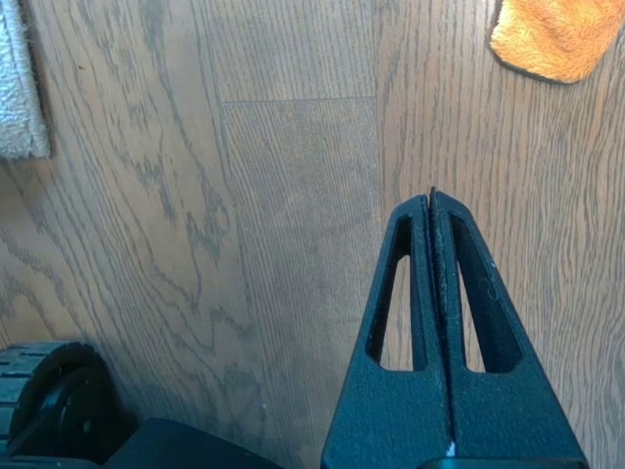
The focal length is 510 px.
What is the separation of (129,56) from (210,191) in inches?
4.79

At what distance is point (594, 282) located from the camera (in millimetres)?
425

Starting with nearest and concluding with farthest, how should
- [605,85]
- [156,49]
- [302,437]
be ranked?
1. [605,85]
2. [156,49]
3. [302,437]

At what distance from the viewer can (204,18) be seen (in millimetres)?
396

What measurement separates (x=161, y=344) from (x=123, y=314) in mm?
46

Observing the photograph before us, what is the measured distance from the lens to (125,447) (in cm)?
44.5

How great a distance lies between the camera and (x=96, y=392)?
1.673ft

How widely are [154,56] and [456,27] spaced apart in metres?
0.236

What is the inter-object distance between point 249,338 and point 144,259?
4.75 inches

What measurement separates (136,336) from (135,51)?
0.266 meters

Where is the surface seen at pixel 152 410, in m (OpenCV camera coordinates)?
(-0.165, 0.184, 0.551)

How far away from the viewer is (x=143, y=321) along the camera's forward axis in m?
0.509

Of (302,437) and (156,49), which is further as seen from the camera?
(302,437)

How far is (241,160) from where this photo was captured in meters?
0.433

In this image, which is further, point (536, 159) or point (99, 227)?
point (99, 227)

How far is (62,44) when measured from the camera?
1.384ft

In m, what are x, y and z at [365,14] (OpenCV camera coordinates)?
(0.039, -0.166, 0.374)

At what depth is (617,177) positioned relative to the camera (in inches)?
15.27

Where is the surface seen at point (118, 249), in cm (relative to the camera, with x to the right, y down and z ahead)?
(-17.5, 1.3, 48.4)

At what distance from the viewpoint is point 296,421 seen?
0.528 m

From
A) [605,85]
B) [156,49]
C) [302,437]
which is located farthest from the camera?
[302,437]

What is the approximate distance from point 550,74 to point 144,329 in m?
0.429
